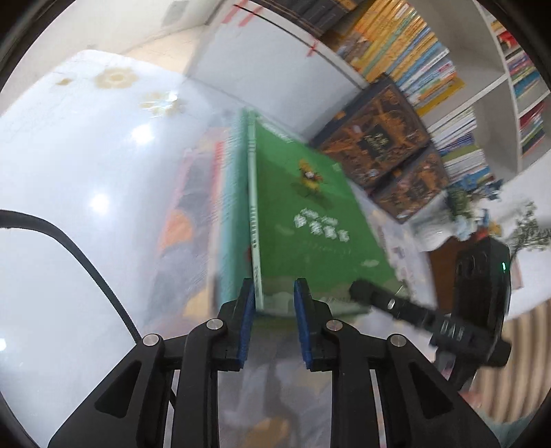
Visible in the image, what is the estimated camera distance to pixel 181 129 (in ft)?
0.79

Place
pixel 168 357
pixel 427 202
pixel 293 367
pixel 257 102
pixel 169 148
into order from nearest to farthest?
pixel 168 357, pixel 293 367, pixel 169 148, pixel 257 102, pixel 427 202

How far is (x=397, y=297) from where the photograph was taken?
0.444 ft

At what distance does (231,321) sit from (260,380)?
13.1 cm

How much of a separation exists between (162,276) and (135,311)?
0.126ft

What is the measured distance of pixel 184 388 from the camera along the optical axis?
42mm

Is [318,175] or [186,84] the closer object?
[318,175]

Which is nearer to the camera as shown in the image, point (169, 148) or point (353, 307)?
point (353, 307)

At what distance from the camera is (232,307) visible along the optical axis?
0.09 m

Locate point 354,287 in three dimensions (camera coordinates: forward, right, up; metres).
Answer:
(0.161, 0.067, -0.048)

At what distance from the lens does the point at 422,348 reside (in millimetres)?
386

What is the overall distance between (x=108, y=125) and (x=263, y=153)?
20.0cm

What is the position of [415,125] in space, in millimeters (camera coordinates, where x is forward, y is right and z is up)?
(337, 306, 223)

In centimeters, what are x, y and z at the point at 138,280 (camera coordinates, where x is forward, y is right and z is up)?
(14.3, -10.9, -4.1)

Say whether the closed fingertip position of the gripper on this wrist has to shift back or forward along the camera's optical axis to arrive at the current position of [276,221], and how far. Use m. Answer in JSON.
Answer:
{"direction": "forward", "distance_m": 0.034}

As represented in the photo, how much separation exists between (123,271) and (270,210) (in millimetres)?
132

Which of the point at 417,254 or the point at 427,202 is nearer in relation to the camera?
the point at 427,202

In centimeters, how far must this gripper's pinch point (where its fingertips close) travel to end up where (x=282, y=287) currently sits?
1.1

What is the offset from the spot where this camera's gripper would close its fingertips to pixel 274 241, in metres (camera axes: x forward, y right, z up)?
(0.023, 0.001, 0.027)

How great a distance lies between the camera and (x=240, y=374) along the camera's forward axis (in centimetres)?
15.4

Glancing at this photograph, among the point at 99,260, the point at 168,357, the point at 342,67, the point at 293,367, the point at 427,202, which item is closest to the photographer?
the point at 168,357

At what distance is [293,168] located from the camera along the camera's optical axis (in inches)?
8.66

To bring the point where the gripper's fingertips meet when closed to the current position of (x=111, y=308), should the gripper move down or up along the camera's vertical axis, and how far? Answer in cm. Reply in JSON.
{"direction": "down", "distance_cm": 2.6}

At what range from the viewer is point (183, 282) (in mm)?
164

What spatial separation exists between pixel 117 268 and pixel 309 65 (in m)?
0.41

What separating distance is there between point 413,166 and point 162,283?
0.55 meters

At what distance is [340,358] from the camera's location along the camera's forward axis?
57mm
